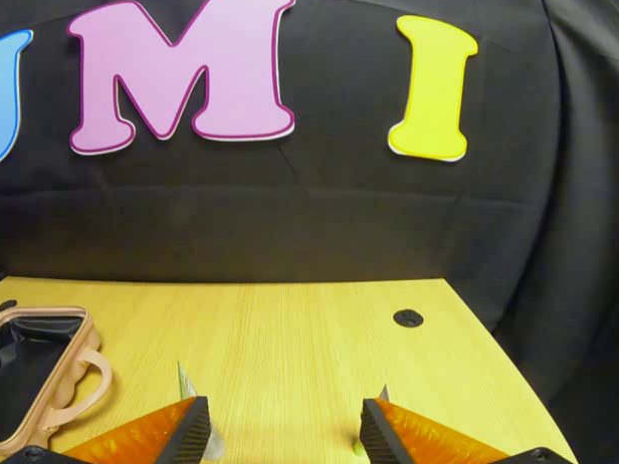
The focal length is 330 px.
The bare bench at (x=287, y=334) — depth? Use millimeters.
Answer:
~482 mm
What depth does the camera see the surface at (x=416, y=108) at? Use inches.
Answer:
~19.2 in
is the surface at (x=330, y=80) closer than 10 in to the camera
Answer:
no
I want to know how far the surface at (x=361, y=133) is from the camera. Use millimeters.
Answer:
~492 mm
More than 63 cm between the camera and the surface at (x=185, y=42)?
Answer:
no
